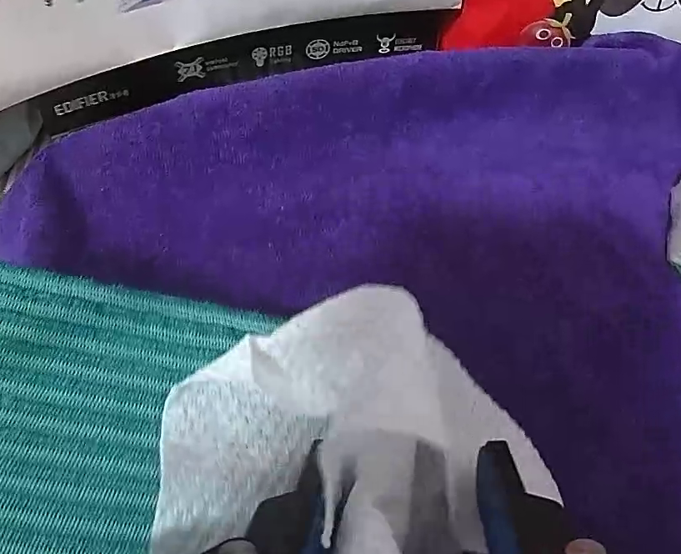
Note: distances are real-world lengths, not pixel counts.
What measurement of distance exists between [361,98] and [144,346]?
5.10 inches

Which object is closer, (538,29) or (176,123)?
(176,123)

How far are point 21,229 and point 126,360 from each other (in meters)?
0.076

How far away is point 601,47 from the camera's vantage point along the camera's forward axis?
0.755 ft

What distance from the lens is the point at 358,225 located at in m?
0.188

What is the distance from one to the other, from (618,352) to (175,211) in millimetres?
168

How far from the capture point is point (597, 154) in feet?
0.712

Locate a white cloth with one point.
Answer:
[334,381]

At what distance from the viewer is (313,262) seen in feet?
0.587

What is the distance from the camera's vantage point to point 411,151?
208 mm

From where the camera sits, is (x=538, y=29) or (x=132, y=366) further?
(x=538, y=29)

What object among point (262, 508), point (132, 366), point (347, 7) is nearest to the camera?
point (262, 508)

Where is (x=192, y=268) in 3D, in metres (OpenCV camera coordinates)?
(-0.052, -0.004, 0.175)

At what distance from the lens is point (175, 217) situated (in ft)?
0.598

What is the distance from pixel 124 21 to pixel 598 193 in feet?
0.690

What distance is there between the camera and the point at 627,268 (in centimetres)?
18.0

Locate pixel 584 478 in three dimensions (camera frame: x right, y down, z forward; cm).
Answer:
(7.4, 6.1, 13.5)

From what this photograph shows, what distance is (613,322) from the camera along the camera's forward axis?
0.167m
